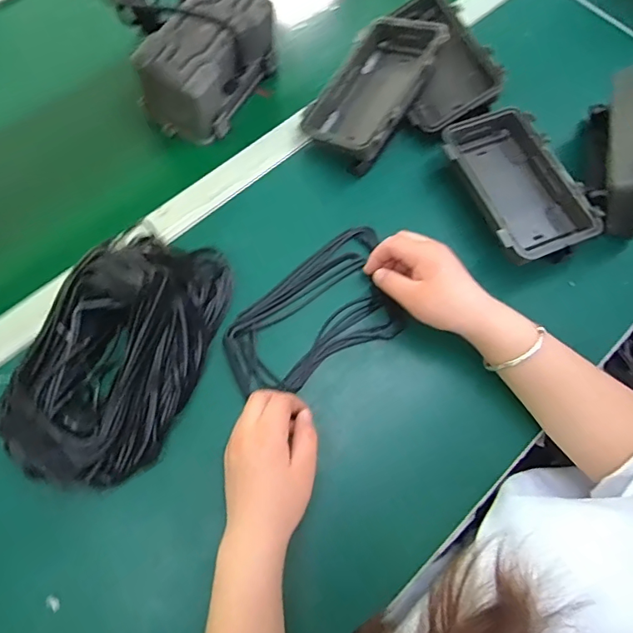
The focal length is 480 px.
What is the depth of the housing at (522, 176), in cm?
51.9
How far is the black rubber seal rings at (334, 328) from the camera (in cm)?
48.8
